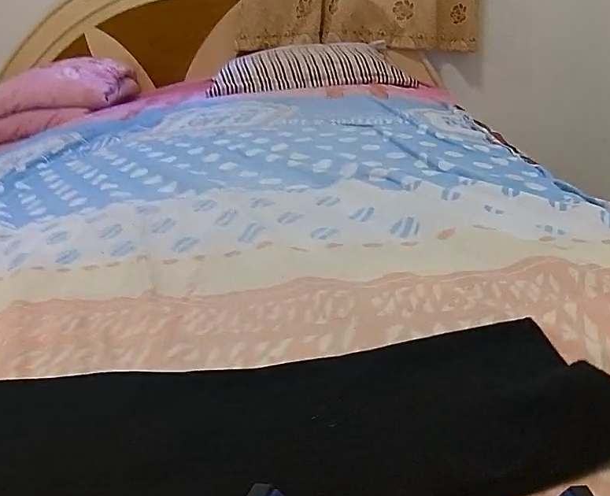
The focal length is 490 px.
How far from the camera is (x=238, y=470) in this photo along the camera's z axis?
0.20 metres

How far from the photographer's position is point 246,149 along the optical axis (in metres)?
0.77

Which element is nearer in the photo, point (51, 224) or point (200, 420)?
point (200, 420)

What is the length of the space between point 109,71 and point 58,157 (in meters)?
0.65

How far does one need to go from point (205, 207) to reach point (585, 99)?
1.71 m

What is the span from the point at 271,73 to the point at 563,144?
48.67 inches

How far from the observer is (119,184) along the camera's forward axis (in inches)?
26.89

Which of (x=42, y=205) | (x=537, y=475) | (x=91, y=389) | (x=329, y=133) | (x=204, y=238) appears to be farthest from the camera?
(x=329, y=133)

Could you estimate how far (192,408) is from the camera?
242mm

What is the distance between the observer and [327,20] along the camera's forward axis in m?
1.58

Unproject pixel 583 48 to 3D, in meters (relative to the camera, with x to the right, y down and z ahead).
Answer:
(1.020, -0.866, 1.585)

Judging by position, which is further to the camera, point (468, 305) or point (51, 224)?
point (51, 224)

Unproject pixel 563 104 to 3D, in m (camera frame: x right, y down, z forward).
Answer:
(1.013, -0.652, 1.746)

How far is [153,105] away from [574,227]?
1.26m

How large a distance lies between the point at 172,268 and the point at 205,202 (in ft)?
0.52

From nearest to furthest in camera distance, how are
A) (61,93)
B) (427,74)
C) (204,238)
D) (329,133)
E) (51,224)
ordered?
1. (204,238)
2. (51,224)
3. (329,133)
4. (61,93)
5. (427,74)

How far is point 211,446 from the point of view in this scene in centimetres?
21.2

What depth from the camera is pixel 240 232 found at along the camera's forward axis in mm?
475

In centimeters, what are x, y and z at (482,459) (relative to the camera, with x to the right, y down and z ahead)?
(6.9, 8.3, 16.8)

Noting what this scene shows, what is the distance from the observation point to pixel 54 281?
431 mm

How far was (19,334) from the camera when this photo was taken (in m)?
0.35

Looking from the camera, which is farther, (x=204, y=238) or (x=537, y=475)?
(x=204, y=238)

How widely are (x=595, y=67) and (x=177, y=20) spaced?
1544 millimetres
